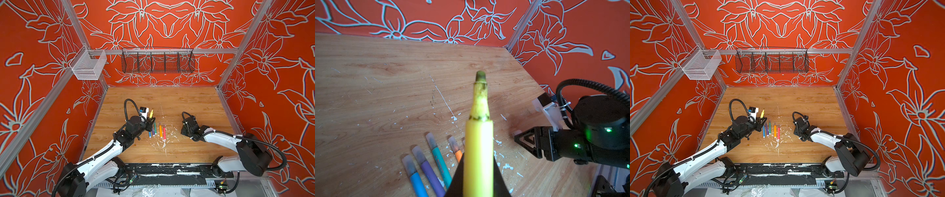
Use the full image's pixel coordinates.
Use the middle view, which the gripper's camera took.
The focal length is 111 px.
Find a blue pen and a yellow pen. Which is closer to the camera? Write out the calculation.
Blue pen: pixel (417, 181), depth ≈ 20.5 cm
Yellow pen: pixel (478, 153), depth ≈ 5.2 cm
Depths: 5.2 < 20.5
Closer: yellow pen
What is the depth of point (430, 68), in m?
0.399
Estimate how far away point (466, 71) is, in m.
0.466
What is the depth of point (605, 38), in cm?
46.6
